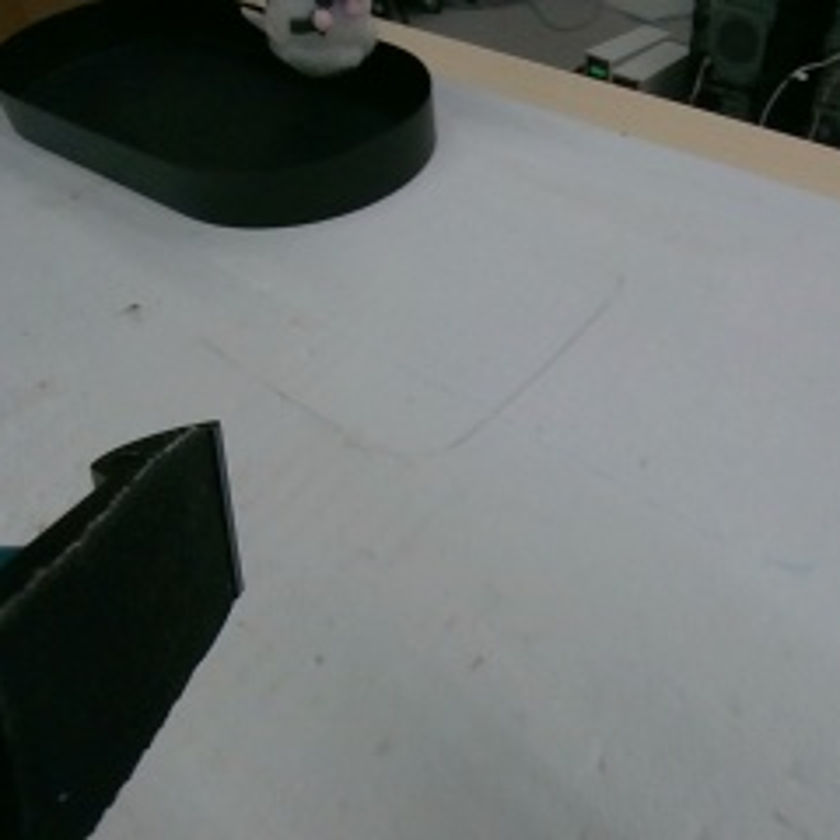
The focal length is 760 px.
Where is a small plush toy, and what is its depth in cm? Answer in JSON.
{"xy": [309, 43], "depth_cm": 41.1}
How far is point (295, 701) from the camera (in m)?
0.204
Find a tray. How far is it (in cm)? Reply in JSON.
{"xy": [145, 89], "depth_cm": 47.5}
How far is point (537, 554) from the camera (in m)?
0.233
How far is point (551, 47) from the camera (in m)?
2.015
